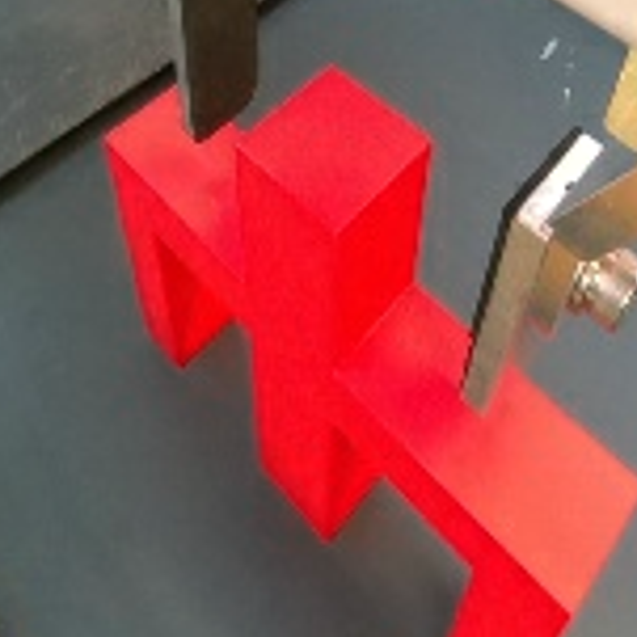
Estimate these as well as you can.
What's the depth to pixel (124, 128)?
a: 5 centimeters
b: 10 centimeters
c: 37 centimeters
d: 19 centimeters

d: 19 centimeters

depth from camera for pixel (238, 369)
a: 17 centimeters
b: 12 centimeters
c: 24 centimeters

c: 24 centimeters

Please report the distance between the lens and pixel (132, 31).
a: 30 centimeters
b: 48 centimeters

a: 30 centimeters

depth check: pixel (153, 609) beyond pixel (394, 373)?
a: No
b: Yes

b: Yes

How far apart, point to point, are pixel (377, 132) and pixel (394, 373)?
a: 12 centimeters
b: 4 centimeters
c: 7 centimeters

b: 4 centimeters

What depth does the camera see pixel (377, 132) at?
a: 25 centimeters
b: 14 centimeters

b: 14 centimeters

